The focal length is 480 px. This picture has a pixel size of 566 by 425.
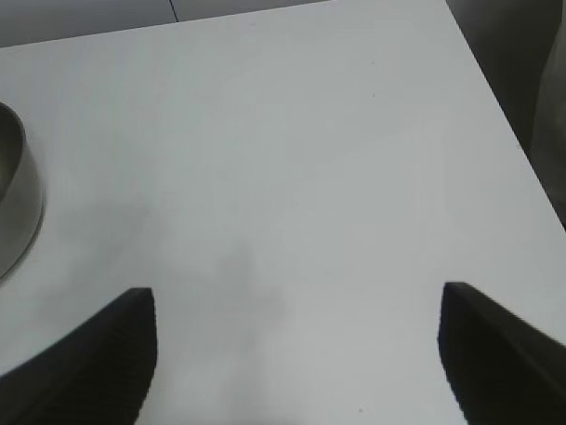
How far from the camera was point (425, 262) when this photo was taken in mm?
348

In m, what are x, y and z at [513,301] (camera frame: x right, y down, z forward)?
(0.155, 0.060, 0.323)

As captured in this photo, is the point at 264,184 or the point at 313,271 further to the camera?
the point at 264,184

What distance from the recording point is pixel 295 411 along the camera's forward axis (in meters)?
0.293

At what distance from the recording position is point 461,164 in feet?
1.321

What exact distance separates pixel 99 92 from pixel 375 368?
39.8cm

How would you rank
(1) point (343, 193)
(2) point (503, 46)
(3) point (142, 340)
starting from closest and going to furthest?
(3) point (142, 340), (1) point (343, 193), (2) point (503, 46)

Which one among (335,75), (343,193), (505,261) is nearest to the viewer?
(505,261)

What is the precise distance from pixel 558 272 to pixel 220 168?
0.904 ft

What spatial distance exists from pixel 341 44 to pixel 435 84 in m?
0.119

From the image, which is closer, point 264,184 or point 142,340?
point 142,340

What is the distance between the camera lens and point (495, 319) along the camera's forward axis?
0.319ft

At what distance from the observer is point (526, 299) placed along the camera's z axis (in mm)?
324

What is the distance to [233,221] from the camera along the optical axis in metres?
0.387

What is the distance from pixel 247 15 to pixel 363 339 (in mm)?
429

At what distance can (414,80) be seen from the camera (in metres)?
0.475

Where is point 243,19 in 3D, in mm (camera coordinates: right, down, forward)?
(-49, -235, 577)

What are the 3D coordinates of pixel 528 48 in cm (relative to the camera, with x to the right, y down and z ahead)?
(34.3, -22.9, 66.2)

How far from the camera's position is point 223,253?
36.9 cm

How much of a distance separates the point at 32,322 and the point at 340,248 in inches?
8.96

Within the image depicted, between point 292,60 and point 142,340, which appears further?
point 292,60

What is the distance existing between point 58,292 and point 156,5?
0.381m

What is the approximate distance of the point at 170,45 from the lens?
556 mm
